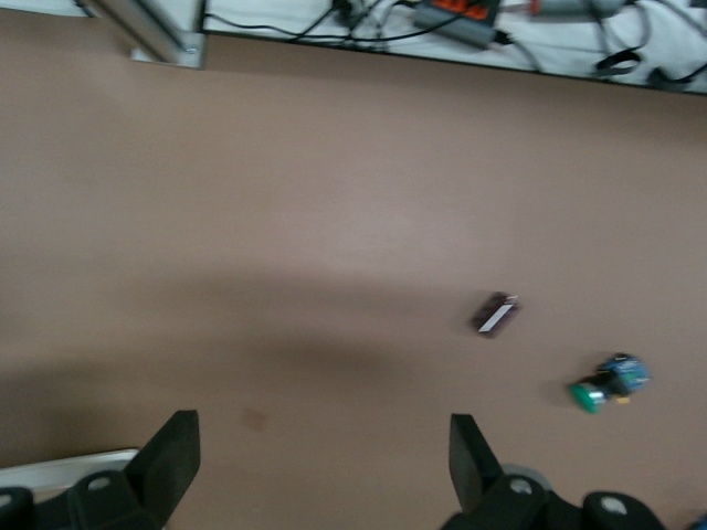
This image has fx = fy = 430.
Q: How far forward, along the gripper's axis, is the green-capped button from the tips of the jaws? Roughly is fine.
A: The fingertips would draw level with the green-capped button after a forward move of 12 in.
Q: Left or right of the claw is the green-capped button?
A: To bring the tool in line with the green-capped button, nudge it right.
